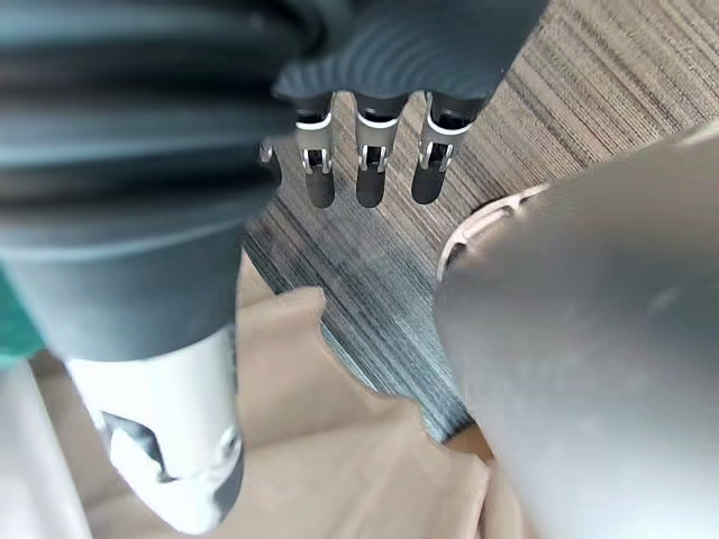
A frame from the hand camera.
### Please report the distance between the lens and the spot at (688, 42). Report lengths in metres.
Estimated at 0.445 m.

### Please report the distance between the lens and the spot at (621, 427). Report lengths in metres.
Estimated at 0.087 m.

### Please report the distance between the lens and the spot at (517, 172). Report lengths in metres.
Estimated at 0.529 m.

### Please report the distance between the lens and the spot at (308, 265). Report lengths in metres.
Estimated at 0.641 m.

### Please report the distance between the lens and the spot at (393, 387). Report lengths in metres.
Estimated at 0.629 m.

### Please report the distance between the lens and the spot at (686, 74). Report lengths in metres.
Estimated at 0.452 m.

